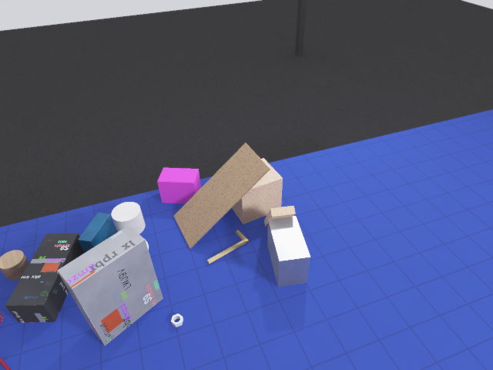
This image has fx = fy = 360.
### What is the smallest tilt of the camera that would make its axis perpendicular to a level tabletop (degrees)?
50 degrees.

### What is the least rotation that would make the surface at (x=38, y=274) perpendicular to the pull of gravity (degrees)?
0 degrees.

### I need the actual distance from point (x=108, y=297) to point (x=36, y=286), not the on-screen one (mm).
152 mm.

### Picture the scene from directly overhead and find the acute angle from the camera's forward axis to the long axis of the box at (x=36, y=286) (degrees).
1 degree.

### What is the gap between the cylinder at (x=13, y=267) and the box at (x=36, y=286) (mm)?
28 mm.

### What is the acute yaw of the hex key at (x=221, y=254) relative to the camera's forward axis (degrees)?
56 degrees.

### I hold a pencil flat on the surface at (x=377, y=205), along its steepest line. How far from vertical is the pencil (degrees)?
90 degrees.

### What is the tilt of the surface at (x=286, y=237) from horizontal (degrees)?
0 degrees.

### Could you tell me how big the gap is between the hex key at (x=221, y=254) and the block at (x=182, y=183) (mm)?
119 mm.

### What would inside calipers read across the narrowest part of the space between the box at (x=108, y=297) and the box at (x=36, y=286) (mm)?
61 mm.

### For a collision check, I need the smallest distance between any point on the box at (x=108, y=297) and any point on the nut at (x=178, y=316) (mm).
41 mm.

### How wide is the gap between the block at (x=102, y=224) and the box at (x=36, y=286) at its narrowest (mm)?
9 mm.

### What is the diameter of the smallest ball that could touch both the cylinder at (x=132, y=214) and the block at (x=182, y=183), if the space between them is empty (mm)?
59 mm.

